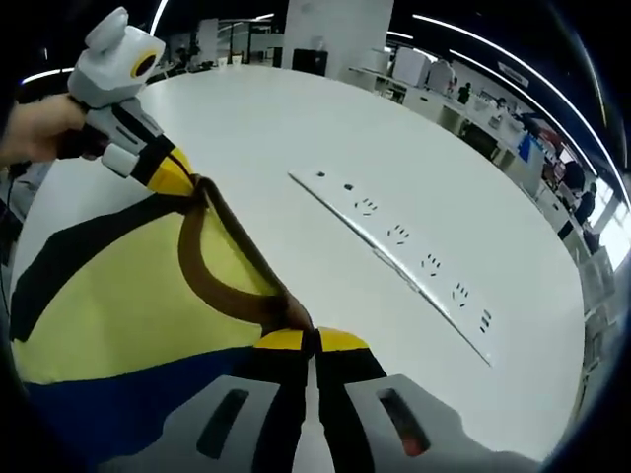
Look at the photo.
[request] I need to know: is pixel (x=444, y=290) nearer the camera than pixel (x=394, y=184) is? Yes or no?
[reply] yes
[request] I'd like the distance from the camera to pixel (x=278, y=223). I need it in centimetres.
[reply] 17.8 centimetres
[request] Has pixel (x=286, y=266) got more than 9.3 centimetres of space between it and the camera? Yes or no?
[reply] yes
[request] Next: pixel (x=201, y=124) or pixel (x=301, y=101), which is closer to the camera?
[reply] pixel (x=201, y=124)
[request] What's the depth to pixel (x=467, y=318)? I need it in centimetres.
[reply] 13.7 centimetres
